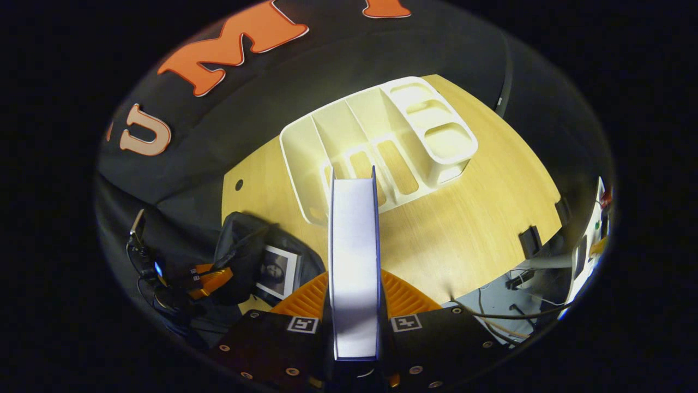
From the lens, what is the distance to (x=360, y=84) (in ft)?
1.52

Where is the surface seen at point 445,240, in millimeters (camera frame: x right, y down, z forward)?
(198, 92, 324)

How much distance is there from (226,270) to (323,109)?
43.0cm

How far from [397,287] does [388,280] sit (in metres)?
0.01

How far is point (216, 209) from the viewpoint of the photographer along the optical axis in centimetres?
83.2

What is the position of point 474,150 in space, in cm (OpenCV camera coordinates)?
(20.4, -9.7, 22.8)

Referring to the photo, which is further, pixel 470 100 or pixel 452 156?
pixel 470 100

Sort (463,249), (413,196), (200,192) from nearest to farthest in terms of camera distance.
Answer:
(463,249) < (413,196) < (200,192)

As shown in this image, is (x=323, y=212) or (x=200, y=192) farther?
(x=200, y=192)

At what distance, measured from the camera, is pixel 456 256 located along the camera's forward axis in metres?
0.30

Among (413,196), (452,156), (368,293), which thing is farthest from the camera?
(413,196)

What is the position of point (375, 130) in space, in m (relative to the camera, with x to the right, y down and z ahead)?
(0.063, -0.210, 0.418)

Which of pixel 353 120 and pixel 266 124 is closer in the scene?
pixel 353 120

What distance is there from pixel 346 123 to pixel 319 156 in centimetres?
13.0

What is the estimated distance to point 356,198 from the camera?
0.13 m

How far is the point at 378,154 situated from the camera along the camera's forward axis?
0.45 m

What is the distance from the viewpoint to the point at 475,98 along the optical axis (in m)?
0.38

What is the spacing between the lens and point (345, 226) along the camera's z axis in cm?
12.5

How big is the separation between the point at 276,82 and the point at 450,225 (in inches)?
24.23

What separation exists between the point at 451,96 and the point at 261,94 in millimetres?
612

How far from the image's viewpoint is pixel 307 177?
0.39 m

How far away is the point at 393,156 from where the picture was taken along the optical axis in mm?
429

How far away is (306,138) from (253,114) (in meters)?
0.28
